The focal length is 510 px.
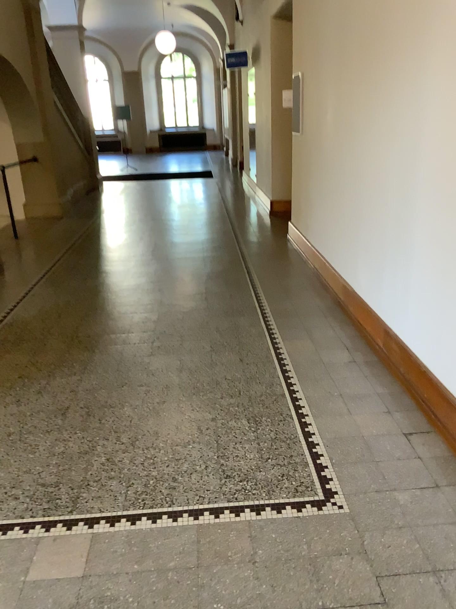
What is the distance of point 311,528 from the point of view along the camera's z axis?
1915 mm

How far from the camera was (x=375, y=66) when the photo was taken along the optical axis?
3.07 metres

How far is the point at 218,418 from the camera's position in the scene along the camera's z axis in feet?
8.72

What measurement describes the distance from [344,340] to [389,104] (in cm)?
151

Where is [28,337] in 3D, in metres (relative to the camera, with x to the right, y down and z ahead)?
(-1.48, 0.30, 3.76)

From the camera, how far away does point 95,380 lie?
3.10 m

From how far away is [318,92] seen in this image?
4531mm

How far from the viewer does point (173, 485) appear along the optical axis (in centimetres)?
218

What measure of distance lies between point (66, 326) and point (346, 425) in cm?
237

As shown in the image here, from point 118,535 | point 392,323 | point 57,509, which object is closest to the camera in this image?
point 118,535

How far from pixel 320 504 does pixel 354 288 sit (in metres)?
2.13

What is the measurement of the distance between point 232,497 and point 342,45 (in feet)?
10.6

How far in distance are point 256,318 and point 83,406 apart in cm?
158

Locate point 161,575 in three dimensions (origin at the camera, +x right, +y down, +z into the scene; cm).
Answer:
(-23, 96, 175)

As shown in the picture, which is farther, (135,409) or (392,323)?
(392,323)

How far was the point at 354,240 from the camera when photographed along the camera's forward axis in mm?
3738

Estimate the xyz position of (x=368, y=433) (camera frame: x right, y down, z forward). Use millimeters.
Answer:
(688, 657, 2463)

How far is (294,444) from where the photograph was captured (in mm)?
2406

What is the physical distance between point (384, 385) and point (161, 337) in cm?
159

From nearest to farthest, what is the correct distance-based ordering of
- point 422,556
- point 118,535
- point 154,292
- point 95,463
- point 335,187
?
point 422,556
point 118,535
point 95,463
point 335,187
point 154,292

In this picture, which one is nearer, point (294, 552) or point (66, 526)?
point (294, 552)

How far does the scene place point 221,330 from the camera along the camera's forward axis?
375cm

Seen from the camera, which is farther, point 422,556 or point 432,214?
point 432,214
